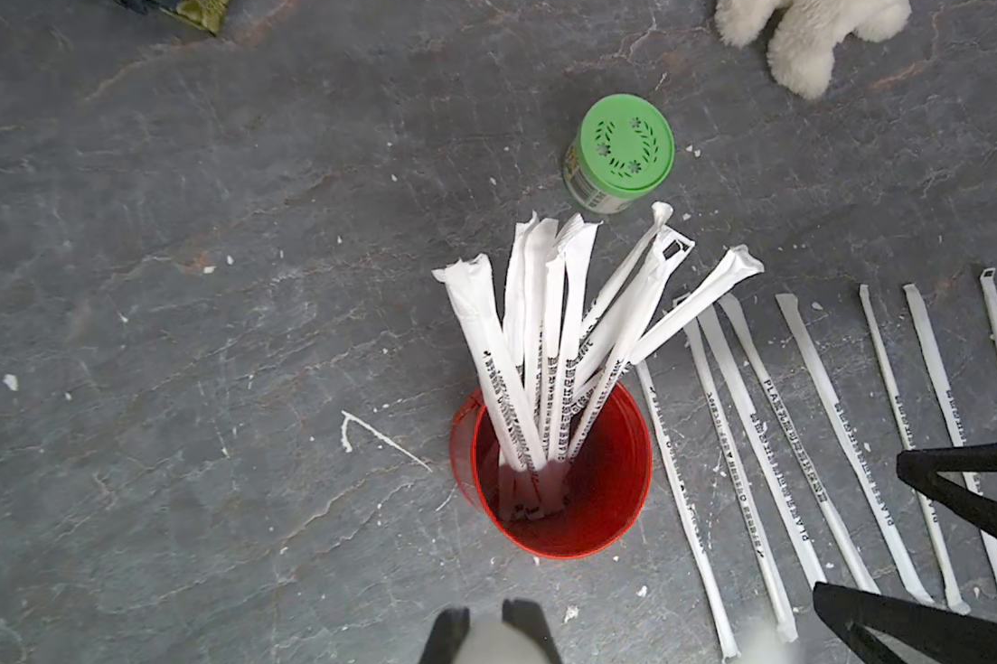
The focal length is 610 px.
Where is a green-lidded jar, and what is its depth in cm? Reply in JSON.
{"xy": [618, 158], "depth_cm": 41.4}
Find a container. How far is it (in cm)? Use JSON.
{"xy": [612, 467], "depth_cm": 34.3}
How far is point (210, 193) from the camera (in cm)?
41.4
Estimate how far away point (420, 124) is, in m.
0.448
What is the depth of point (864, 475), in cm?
45.1
